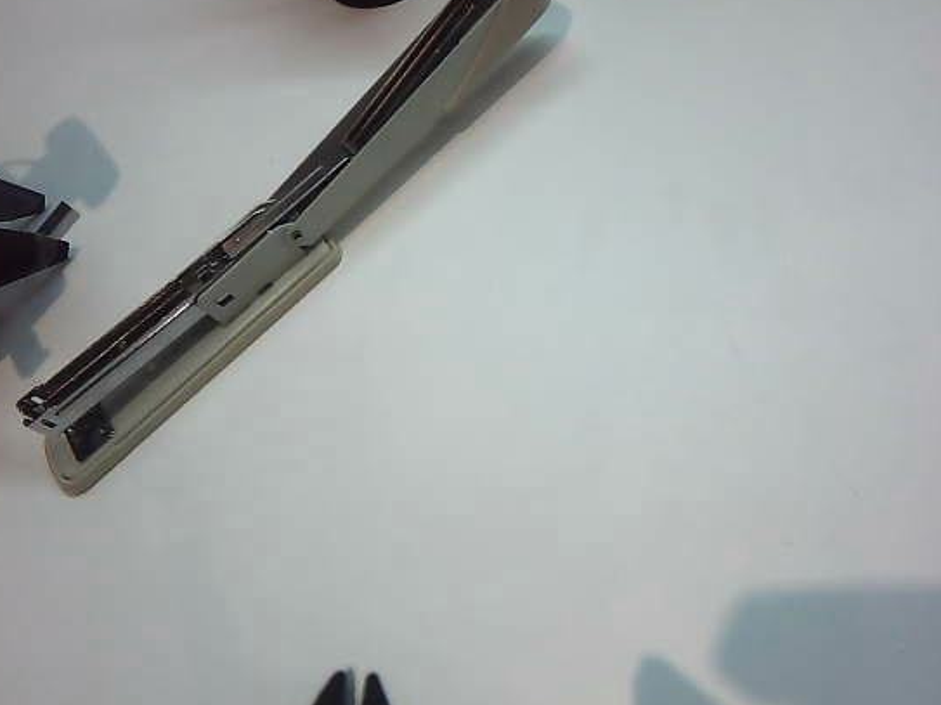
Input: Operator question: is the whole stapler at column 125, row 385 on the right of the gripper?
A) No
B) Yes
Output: A
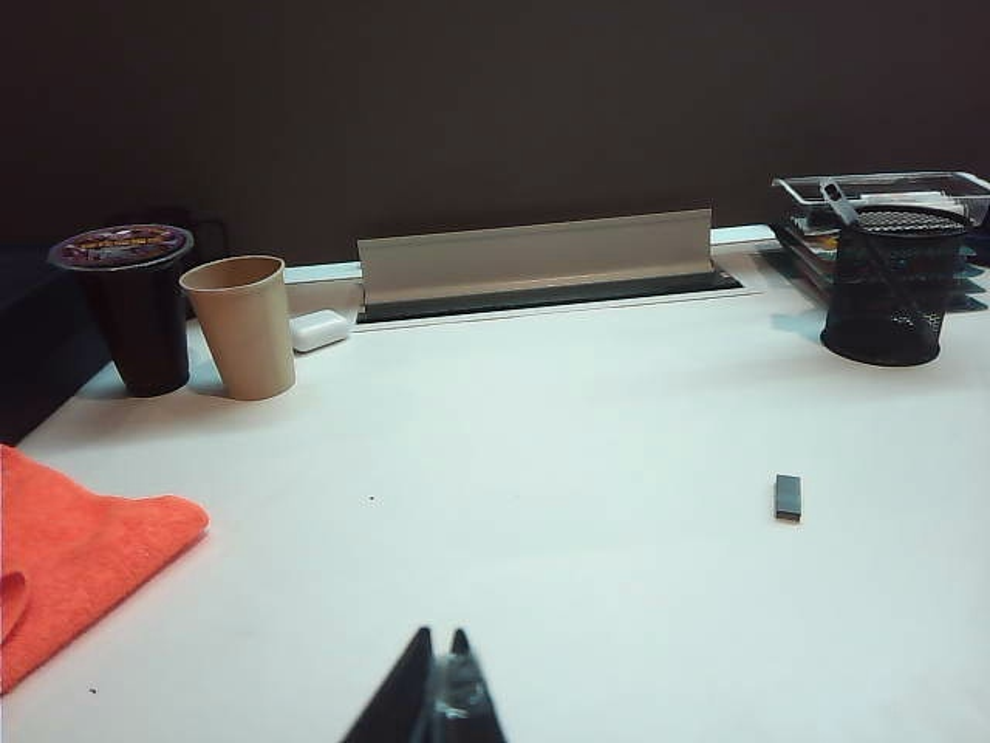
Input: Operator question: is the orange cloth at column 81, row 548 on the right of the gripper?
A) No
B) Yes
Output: A
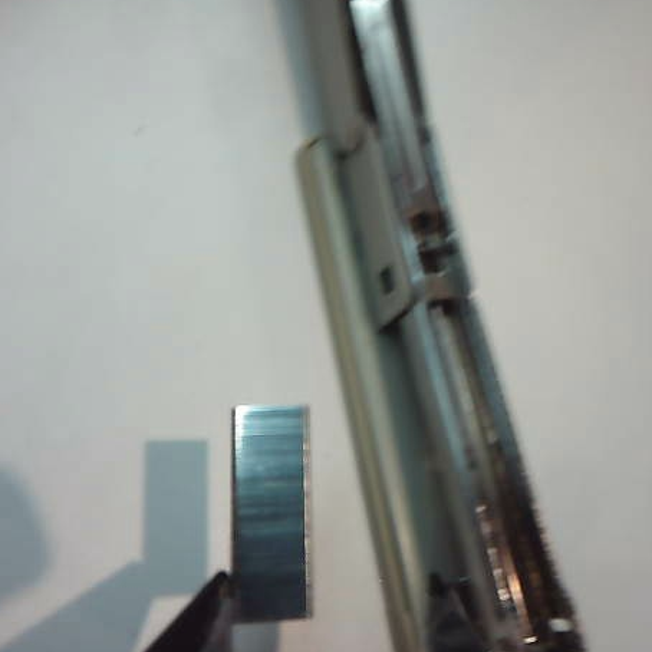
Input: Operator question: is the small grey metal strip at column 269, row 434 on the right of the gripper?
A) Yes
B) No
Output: B
